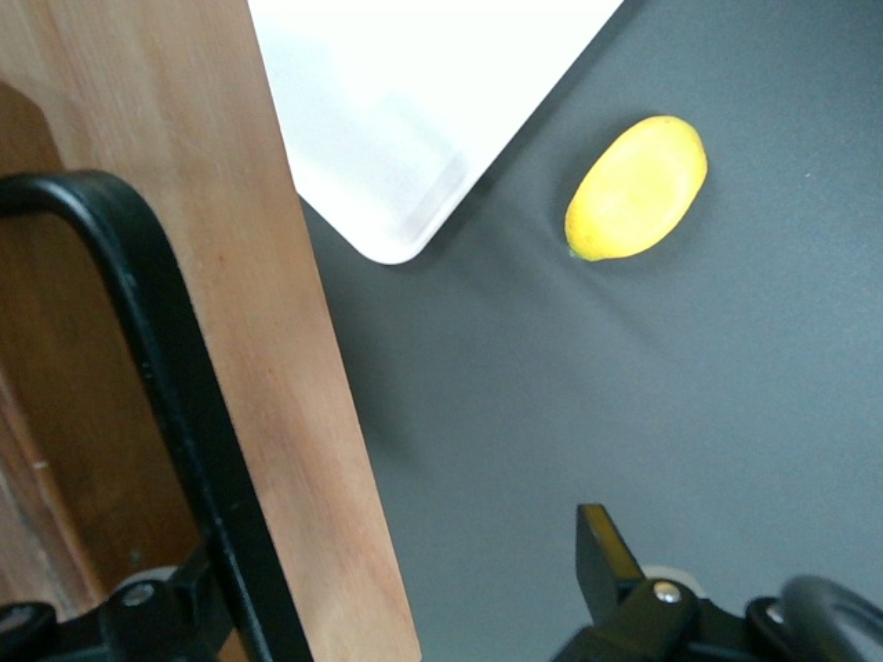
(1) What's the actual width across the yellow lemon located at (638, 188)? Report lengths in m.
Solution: Probably around 0.054 metres.
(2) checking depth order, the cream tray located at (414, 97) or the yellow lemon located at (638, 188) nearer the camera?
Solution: The yellow lemon is the nearer one.
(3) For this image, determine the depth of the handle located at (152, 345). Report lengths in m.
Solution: It's 0.094 metres away.
